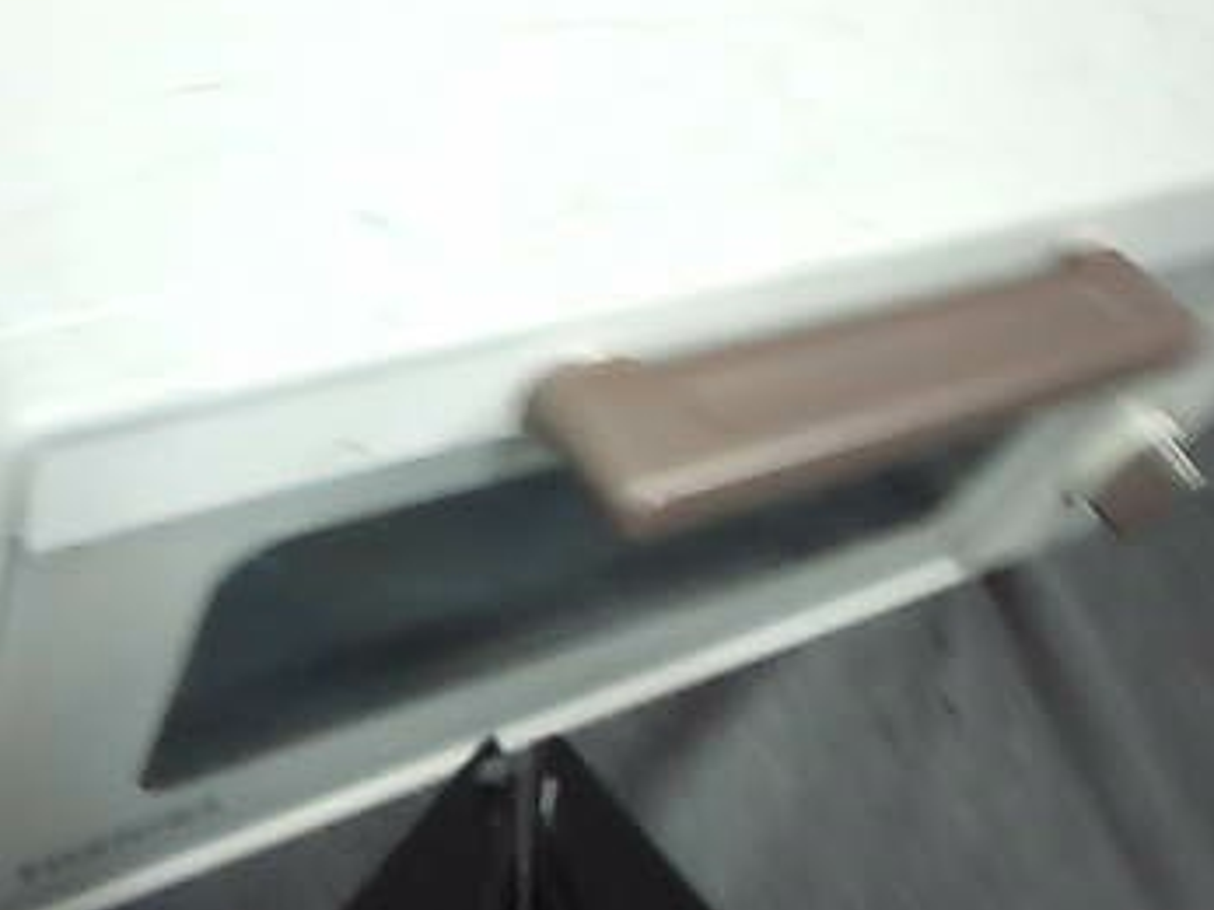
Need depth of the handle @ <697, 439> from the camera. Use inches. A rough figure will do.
Its depth is about 9 in.
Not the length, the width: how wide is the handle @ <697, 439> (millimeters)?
Probably around 25 mm.
